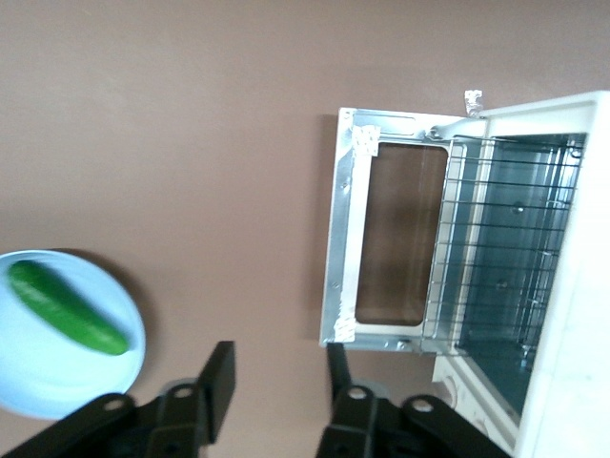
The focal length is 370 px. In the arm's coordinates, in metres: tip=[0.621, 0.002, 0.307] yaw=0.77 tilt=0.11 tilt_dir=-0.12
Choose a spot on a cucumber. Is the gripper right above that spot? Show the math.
Cucumber: at (45, 293)
Spot straight below the gripper: (285, 221)
Offset right in the picture ≈ -0.282 m
Offset up in the picture ≈ -0.071 m
Picture right, in the arm's axes = (cos(yaw), sin(yaw)) = (cos(0.77), sin(0.77)) = (0.718, 0.696)
Picture up, in the arm's axes = (-sin(yaw), cos(yaw)) = (-0.696, 0.718)
Move = offset right * picture right + offset up * picture up = -0.282 * (0.718, 0.696) + (-0.071) * (-0.696, 0.718) = (-0.153, -0.247) m
New position = tip + move = (0.621, 0.002) + (-0.153, -0.247) = (0.468, -0.245) m
Distance to move = sqrt((-0.153)^2 + (-0.247)^2) = 0.291 m
Lined up (within 0.02 m)? 0.291 >= 0.02, so no
